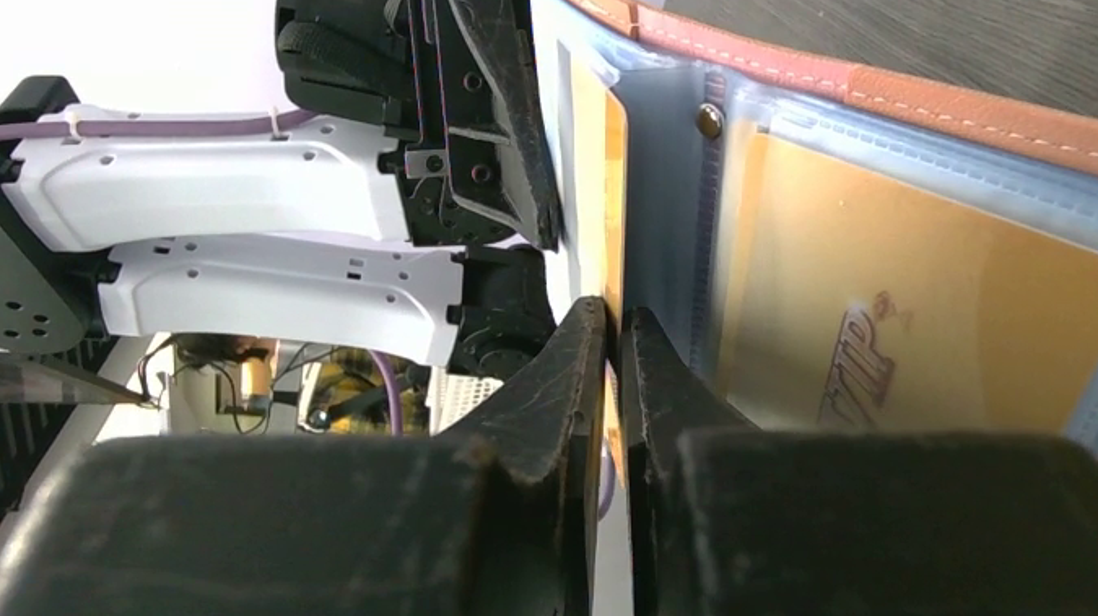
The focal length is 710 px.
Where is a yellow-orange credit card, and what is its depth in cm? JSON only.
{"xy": [919, 317], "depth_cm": 10.6}
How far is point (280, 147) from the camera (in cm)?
34.1
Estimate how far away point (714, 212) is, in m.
0.127
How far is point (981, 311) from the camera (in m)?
0.099
